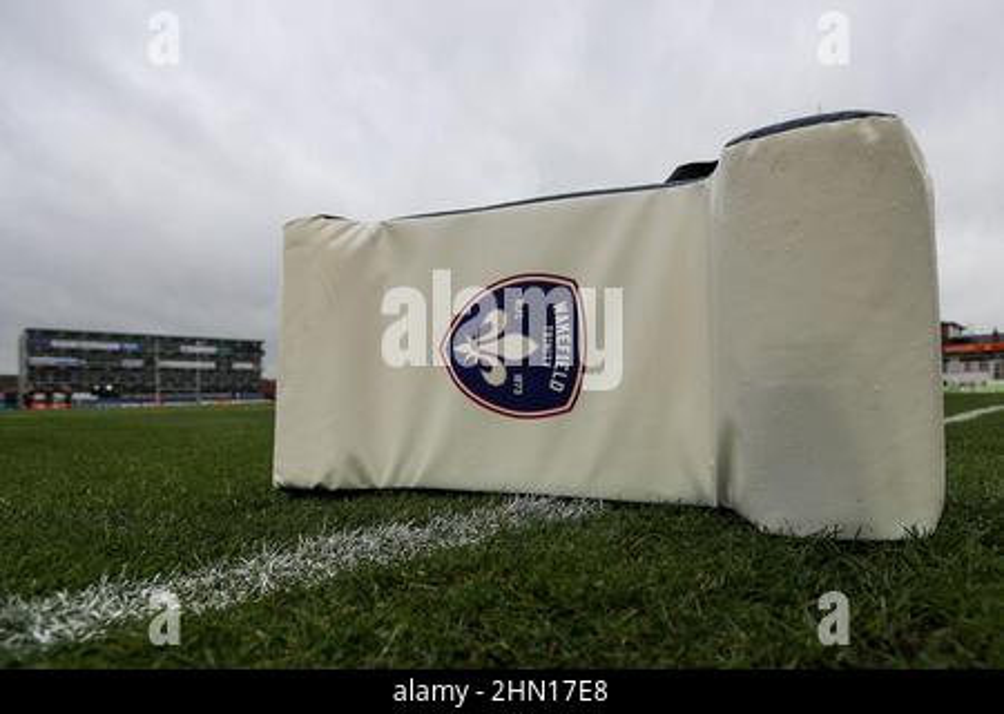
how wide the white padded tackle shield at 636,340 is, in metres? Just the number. 0.417
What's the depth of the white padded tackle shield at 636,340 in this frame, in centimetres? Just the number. 93.2
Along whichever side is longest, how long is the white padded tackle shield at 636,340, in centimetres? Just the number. 88.0
